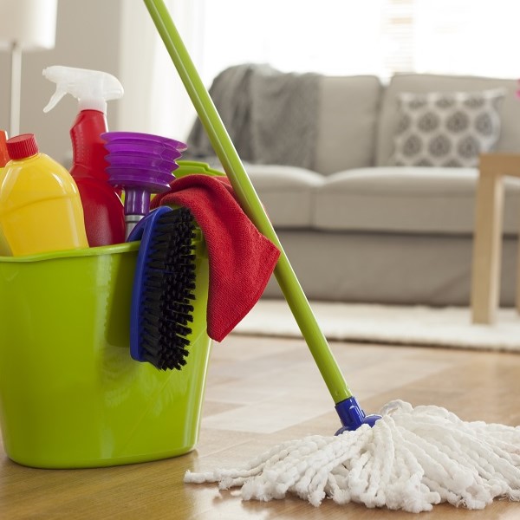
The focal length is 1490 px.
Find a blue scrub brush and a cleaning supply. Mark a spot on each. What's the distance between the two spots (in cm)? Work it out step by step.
Blue scrub brush: pixel (164, 288), depth ~ 187.3 cm
Cleaning supply: pixel (92, 148), depth ~ 203.4 cm
Gap across the image ~ 21.7 cm
Depth gap = 203.4 - 187.3 = 16.1 cm
Total distance = sqrt(gap across the image**2 + depth gap**2) = sqrt(21.7**2 + 16.1**2) = 27.0 cm
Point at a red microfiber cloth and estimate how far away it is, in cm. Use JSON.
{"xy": [225, 249], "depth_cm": 194.1}
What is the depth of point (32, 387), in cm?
192.3
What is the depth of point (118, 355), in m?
1.932
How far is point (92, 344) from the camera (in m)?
1.912
